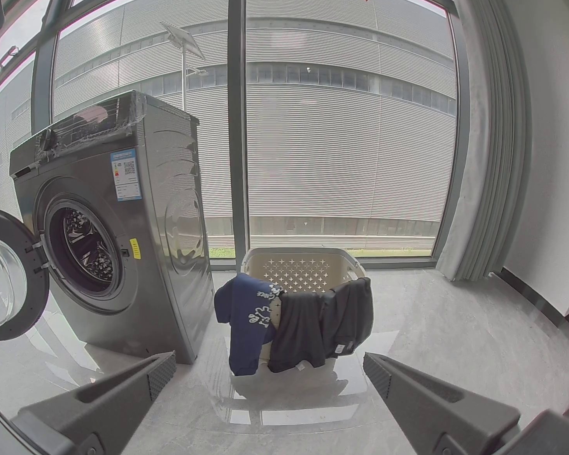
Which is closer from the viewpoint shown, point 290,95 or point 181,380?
point 181,380

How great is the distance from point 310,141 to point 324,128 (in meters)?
0.112

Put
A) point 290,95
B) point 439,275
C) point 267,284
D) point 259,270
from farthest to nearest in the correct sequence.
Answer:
point 439,275 → point 290,95 → point 259,270 → point 267,284

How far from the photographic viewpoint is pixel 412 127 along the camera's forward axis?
3.759 ft

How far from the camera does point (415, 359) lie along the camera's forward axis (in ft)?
2.086

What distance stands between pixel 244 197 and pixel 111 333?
852 millimetres

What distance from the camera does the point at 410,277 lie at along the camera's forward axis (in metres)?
1.244

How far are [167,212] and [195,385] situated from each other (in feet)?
1.866

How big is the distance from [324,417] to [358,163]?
4.110ft

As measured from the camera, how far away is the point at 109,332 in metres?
0.509

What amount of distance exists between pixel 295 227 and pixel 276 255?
1.804ft

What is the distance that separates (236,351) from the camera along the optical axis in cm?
52.0

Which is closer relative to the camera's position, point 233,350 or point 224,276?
point 233,350

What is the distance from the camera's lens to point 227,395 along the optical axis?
495 mm

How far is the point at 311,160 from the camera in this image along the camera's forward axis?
3.850 feet

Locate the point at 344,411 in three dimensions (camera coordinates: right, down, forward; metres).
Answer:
(0.200, 0.552, 0.460)

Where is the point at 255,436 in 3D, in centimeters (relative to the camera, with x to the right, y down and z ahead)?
(-6.6, 57.2, 37.9)

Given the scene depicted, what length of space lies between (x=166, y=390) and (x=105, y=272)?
1.474 ft

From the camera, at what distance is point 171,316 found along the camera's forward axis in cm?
49.1

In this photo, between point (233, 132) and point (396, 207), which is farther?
point (396, 207)

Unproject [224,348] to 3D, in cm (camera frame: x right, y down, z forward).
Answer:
(-22.8, 46.8, 67.9)

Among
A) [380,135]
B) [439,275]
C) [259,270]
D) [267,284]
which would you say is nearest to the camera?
[267,284]

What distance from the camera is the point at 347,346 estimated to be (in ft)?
1.771
